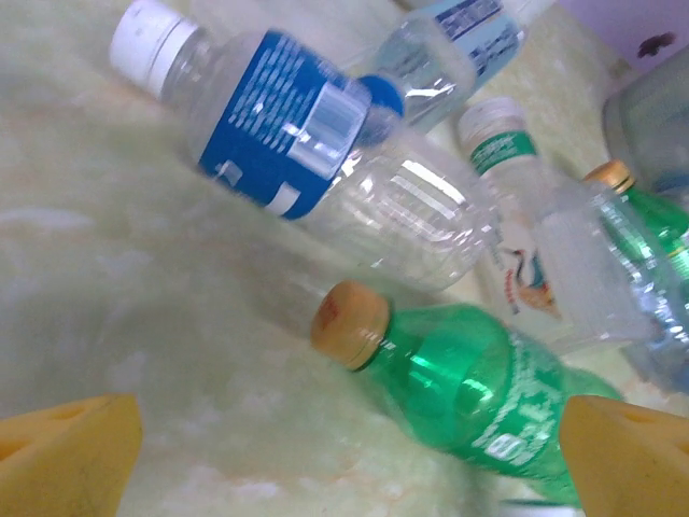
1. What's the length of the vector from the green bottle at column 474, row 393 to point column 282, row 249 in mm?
Best guess: 101 millimetres.
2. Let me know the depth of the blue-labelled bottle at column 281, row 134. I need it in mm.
I'd say 145 millimetres.
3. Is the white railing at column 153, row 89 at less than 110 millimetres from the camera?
I can't find the white railing in this picture.
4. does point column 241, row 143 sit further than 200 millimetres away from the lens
no
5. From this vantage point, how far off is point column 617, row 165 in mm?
310 millimetres, roughly.
